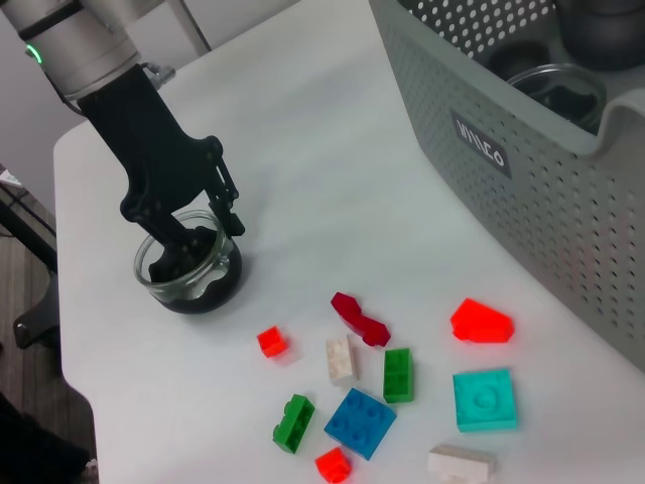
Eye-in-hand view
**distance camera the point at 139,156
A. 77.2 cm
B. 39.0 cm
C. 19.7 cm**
B. 39.0 cm

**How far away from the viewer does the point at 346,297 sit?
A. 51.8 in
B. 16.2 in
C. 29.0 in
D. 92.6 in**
B. 16.2 in

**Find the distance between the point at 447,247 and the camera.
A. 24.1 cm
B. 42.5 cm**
B. 42.5 cm

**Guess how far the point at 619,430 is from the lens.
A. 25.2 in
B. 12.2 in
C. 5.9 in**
B. 12.2 in

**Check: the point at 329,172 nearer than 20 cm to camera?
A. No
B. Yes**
A. No

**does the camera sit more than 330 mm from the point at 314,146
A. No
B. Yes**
B. Yes

